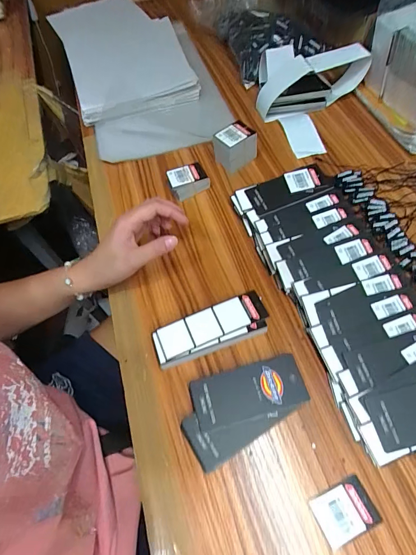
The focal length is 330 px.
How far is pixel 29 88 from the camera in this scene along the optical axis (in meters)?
0.65

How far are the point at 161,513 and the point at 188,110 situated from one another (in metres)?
0.60

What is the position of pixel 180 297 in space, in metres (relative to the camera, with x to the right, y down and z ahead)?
(-0.034, 0.025, 0.407)

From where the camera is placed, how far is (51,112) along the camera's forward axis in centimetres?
71.6

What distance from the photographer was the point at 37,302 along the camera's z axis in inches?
14.76

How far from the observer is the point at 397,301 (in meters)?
0.36

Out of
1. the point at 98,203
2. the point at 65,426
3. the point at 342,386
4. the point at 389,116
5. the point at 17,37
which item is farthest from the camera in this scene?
the point at 17,37

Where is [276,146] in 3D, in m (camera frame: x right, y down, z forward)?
(0.113, -0.216, 0.542)

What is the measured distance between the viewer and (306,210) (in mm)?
425

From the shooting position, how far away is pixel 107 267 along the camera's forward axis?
36.2 centimetres

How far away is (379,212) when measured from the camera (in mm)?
439

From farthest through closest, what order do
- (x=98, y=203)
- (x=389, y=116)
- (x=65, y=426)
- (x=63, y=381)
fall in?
(x=389, y=116), (x=98, y=203), (x=63, y=381), (x=65, y=426)

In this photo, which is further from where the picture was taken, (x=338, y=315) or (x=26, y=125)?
(x=26, y=125)

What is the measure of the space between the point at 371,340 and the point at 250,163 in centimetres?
30.4

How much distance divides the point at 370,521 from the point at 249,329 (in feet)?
0.63

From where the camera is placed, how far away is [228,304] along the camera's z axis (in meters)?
0.36

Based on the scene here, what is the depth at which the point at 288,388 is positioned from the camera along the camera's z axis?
1.057ft

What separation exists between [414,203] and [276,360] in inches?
12.02

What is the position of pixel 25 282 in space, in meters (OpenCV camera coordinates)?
(-0.207, 0.006, 0.374)

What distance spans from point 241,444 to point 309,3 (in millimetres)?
865

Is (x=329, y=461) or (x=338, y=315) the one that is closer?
(x=329, y=461)

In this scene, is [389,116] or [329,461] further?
[389,116]

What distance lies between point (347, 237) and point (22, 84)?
0.68 metres
